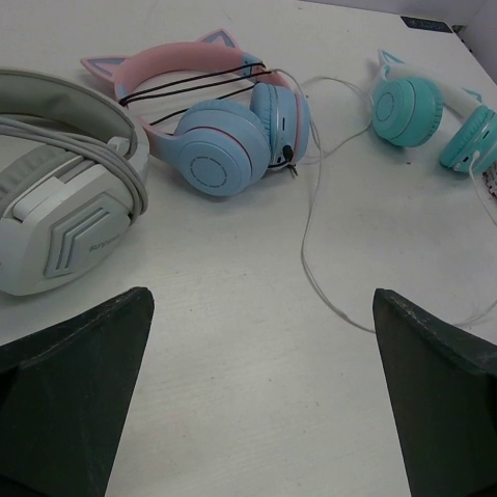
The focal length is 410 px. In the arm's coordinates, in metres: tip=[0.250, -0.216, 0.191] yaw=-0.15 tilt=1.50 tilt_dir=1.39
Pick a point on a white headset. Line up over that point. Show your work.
White headset: at (53, 214)
Spot straight below the gripper: (187, 409)
Gap right in the image ≈ -0.100 m
Gap up in the image ≈ 0.076 m
Image right, in the arm's axes = (cos(yaw), sin(yaw)) = (cos(-0.15), sin(-0.15)) = (0.989, -0.149)
Image up, in the arm's axes = (-sin(yaw), cos(yaw)) = (0.149, 0.989)
Move = gap right × image right + gap up × image up = -0.100 × (0.989, -0.149) + 0.076 × (0.149, 0.989) = (-0.088, 0.090) m
Goal = tip + move = (0.250, -0.216) + (-0.088, 0.090) = (0.162, -0.126) m
Distance to move = √((-0.088)² + 0.090²) = 0.126 m
Lined up already (within 0.02 m)? 0.126 ≥ 0.02, so no
